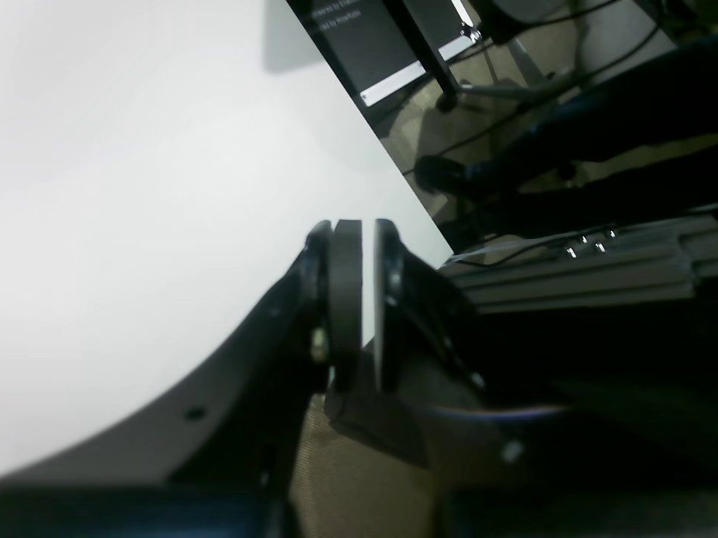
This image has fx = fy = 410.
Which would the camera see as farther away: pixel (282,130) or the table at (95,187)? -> pixel (282,130)
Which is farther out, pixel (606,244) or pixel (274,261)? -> pixel (606,244)
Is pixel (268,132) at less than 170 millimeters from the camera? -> no
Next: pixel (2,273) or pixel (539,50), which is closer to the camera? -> pixel (2,273)
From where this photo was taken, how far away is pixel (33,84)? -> about 197 millimeters
